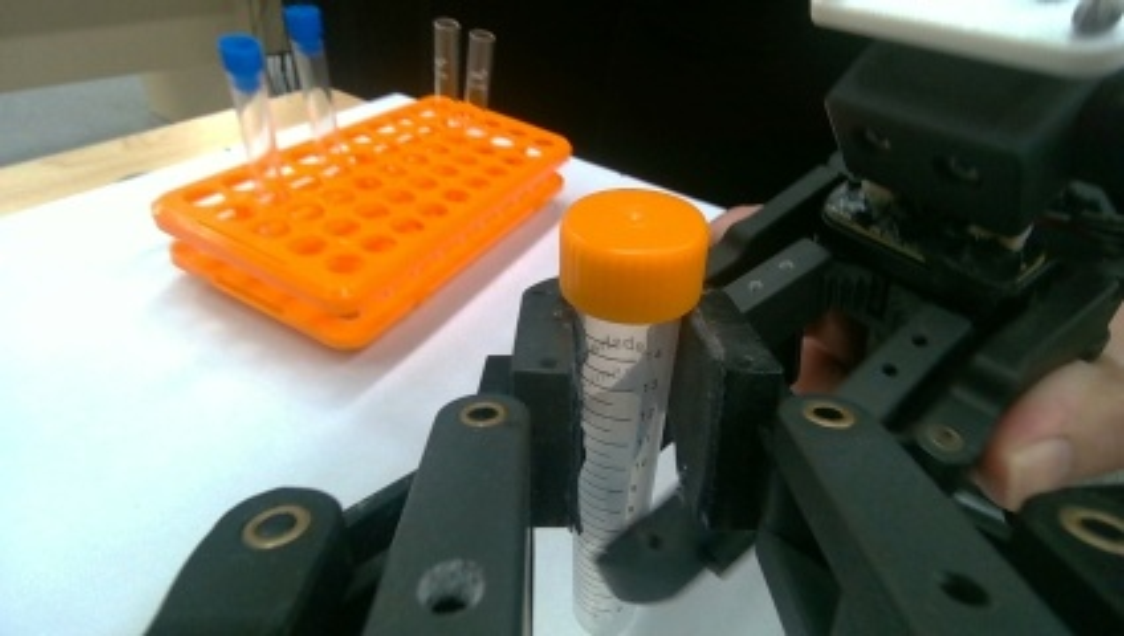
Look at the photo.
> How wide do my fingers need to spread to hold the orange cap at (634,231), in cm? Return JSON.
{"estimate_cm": 2.2}
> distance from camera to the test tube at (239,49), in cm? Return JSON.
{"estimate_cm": 24.1}
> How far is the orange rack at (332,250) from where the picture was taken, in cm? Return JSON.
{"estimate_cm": 26.8}
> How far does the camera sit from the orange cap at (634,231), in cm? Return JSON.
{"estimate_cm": 8.5}
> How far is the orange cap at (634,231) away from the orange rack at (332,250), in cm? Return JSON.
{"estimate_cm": 21.8}
